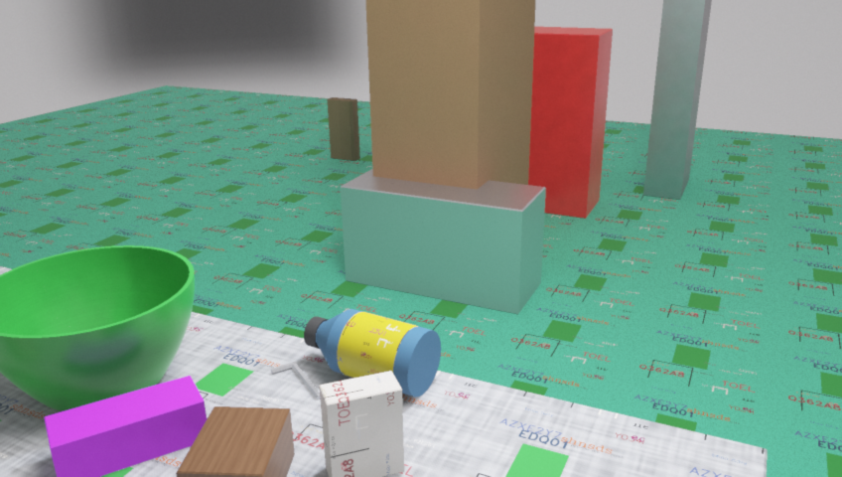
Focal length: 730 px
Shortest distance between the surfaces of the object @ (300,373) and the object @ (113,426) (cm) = 8.2
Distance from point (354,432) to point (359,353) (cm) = 12.2
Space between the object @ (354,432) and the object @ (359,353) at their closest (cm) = 5.8
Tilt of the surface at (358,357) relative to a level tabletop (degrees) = 76
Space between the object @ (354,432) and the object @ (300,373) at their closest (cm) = 9.3
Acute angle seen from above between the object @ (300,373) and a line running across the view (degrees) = 60
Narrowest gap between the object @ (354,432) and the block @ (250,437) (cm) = 2.8
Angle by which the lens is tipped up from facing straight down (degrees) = 68
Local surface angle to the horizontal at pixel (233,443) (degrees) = 0
